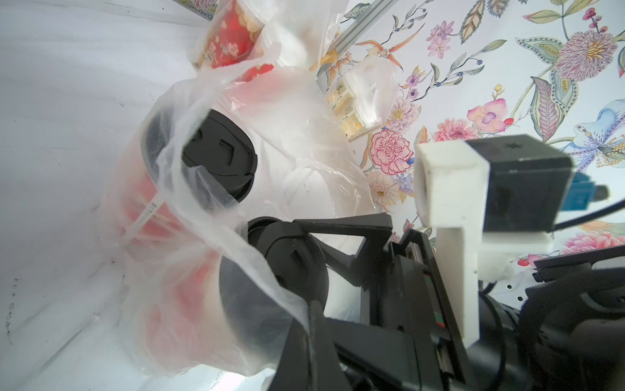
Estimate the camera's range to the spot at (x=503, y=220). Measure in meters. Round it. Approximately 0.07 meters.
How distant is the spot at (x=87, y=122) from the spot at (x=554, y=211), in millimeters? Approximately 414 millimeters.
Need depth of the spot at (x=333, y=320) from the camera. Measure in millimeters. Somewhere near 104 millimeters.
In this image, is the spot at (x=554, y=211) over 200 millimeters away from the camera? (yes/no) No
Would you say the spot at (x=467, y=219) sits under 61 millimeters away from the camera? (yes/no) No
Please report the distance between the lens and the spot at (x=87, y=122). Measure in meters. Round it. It's 0.27 meters away.
